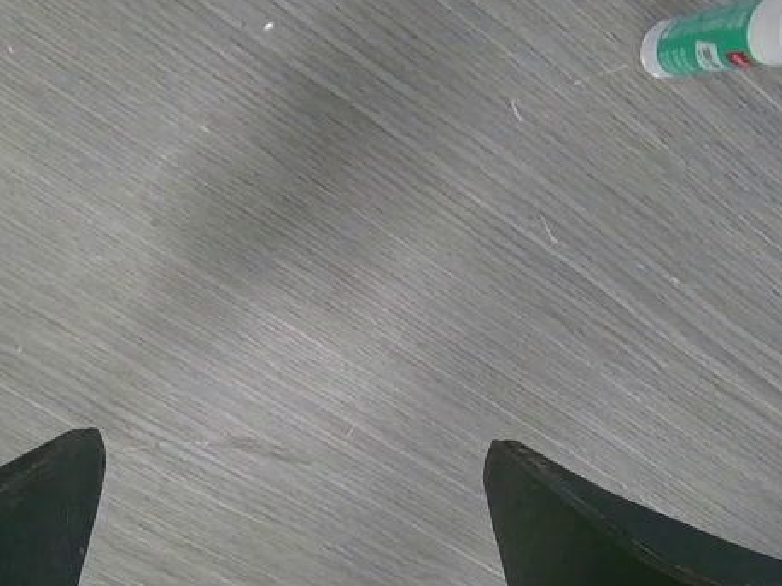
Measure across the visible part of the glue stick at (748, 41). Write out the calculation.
Physical size ≈ 1.9 cm
Edge pixels: (739, 1), (755, 66)
Size in pixels = √((755 − 739)² + (66 − 1)²) = 67 px
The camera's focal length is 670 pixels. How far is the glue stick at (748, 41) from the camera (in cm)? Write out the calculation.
Depth = focal length × physical size / size in pixels = 670 × 1.9 / 67 = 19.0 cm
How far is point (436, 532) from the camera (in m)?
0.310
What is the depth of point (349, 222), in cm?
25.9
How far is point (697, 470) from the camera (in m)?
0.305
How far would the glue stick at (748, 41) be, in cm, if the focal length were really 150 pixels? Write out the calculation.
Depth = focal length × physical size / size in pixels = 150 × 1.9 / 67 = 4.3 cm
